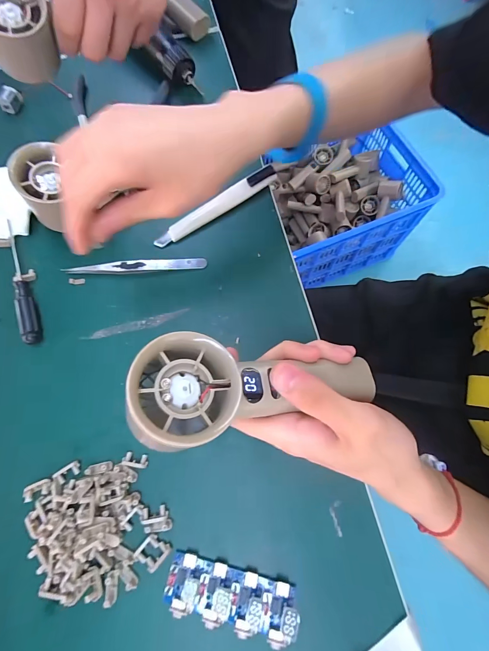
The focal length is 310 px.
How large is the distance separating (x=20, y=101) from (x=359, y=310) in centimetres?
48.0

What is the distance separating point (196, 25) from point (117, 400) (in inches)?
17.45

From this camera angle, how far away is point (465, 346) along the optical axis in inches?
13.20

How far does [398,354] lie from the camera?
14.35 inches

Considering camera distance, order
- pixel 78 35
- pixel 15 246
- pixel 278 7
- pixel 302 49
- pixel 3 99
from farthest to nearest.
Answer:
pixel 302 49 > pixel 278 7 > pixel 3 99 > pixel 15 246 > pixel 78 35

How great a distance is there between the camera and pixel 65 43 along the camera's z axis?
254 millimetres

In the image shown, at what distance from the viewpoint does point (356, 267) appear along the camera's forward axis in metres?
1.016

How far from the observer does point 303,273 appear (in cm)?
92.4

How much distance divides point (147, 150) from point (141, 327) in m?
0.148

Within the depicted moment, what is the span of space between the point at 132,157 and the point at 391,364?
334 millimetres

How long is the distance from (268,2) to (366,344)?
0.689 m

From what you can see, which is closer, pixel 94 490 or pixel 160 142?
pixel 160 142

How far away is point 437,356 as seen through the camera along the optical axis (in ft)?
1.130

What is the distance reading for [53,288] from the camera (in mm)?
285

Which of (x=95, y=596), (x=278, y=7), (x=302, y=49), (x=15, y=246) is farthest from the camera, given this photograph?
(x=302, y=49)

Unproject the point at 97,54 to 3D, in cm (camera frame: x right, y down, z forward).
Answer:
(-13.1, -24.3, 26.6)

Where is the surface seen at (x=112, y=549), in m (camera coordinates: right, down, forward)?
(-0.091, 0.154, 0.217)

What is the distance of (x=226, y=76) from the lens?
1.341 feet

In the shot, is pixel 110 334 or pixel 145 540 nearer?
pixel 145 540

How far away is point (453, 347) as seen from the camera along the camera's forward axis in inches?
13.41

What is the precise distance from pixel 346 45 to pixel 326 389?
6.843 feet

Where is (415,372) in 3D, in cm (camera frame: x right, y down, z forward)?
(19.2, 5.2, 34.5)
